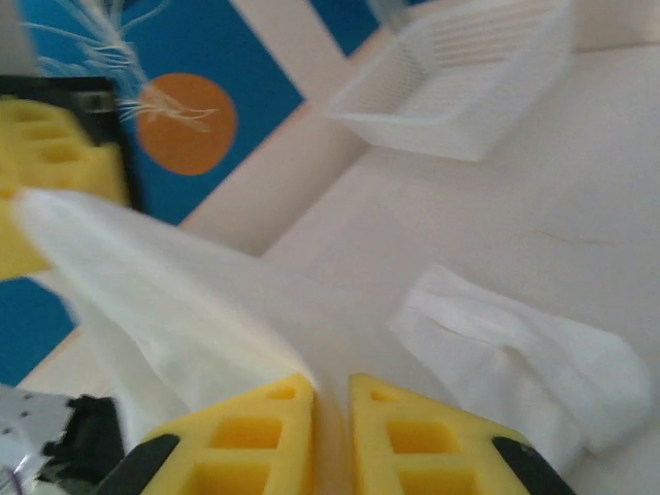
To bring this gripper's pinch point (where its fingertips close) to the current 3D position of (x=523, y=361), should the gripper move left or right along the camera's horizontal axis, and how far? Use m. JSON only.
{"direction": "right", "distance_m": 0.137}

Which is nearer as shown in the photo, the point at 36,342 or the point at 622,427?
the point at 622,427

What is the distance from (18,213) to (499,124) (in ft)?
1.67

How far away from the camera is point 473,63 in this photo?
0.68 metres

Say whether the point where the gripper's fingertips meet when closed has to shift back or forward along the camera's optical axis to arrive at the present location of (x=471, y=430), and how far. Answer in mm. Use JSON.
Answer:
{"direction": "back", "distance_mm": 28}

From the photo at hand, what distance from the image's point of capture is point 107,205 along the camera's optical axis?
0.10 meters

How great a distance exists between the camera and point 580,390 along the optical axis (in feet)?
0.83

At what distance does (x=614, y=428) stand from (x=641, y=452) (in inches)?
0.85

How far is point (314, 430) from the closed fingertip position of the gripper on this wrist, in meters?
0.02

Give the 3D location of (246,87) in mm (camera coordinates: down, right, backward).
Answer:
(-271, -137, -682)

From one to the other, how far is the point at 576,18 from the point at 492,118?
0.647 ft

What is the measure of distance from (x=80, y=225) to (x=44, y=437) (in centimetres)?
39.6

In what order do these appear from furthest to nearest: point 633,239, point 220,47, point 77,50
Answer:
point 220,47
point 77,50
point 633,239

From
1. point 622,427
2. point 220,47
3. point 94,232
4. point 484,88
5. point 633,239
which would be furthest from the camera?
point 220,47

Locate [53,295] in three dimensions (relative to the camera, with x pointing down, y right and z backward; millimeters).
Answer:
(77, -443, -647)

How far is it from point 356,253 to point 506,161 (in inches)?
8.79

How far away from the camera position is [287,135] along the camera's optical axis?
0.73 m

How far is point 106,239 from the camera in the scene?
100mm

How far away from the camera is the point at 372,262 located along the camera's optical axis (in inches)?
20.66

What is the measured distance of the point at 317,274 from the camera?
1.917 feet

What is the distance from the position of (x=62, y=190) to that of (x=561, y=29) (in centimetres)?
55.3

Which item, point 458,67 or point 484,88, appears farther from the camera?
point 458,67

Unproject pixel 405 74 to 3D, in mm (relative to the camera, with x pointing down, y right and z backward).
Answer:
(-320, 144, -747)

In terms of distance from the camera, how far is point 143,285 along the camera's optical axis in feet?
0.34

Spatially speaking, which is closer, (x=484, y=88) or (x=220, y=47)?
(x=484, y=88)

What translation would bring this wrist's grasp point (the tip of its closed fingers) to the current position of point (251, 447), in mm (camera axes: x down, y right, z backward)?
(2, -15, 22)

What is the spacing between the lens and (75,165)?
11.7cm
